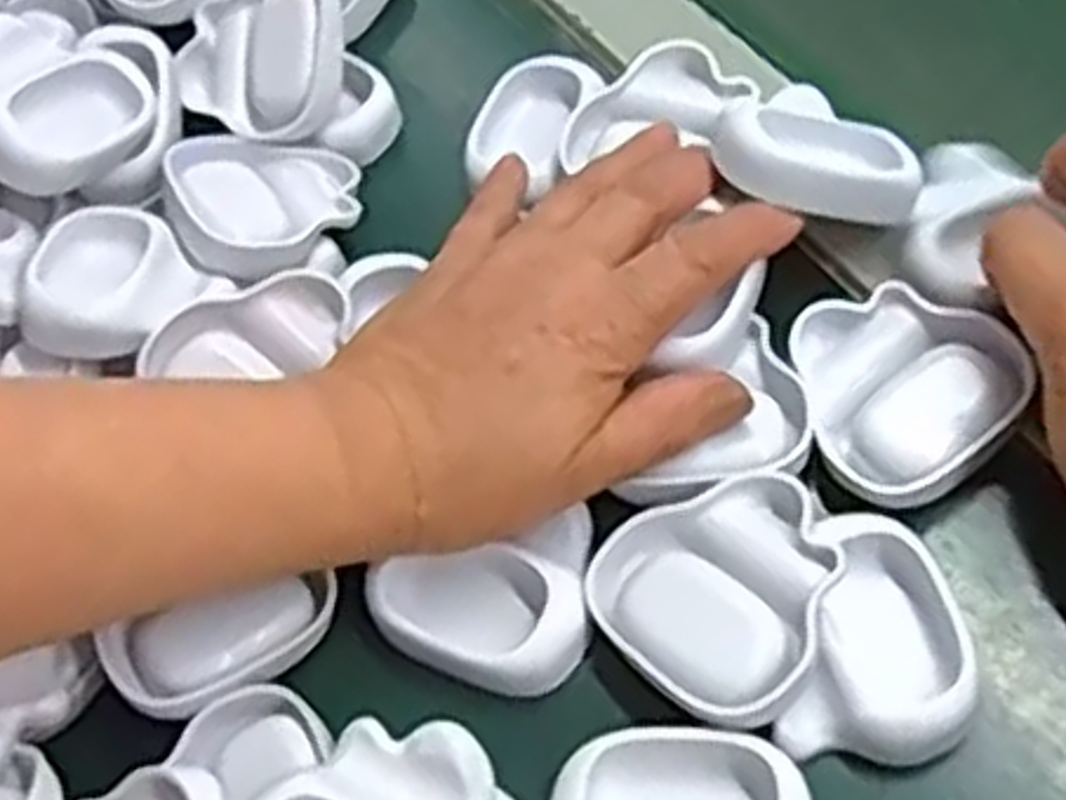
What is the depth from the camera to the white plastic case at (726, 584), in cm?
37.9
